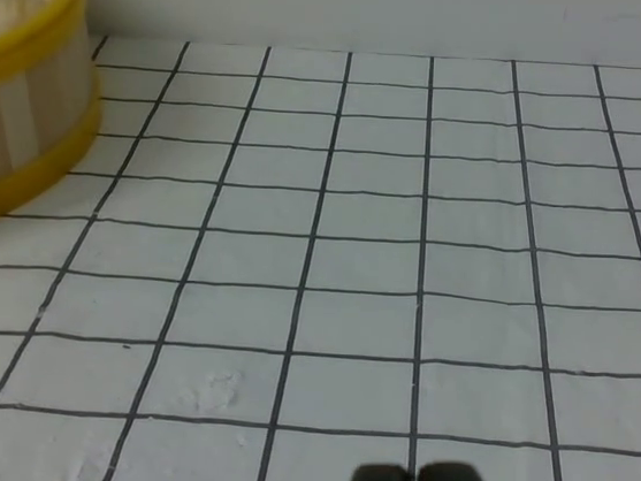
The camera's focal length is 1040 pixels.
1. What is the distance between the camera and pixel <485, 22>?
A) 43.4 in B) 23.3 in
B
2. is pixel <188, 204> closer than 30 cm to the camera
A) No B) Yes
A
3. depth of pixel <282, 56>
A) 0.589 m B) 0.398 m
A
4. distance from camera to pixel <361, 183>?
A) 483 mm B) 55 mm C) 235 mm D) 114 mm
A
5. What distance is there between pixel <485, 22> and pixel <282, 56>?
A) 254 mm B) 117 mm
B
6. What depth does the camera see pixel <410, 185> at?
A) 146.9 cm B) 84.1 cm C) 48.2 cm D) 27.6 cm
C
